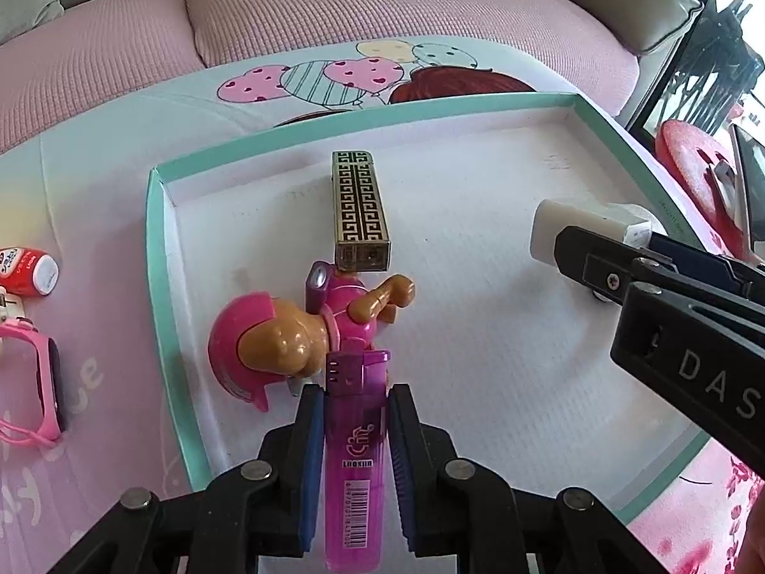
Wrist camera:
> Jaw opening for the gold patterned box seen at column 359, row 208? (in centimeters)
2.0 centimeters
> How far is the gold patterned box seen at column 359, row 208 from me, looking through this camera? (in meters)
0.158 meters
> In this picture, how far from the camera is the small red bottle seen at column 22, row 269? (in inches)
6.1 inches
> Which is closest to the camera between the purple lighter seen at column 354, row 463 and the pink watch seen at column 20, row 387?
the purple lighter
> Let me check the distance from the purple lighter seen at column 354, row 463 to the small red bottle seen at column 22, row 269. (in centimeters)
19.4 centimeters
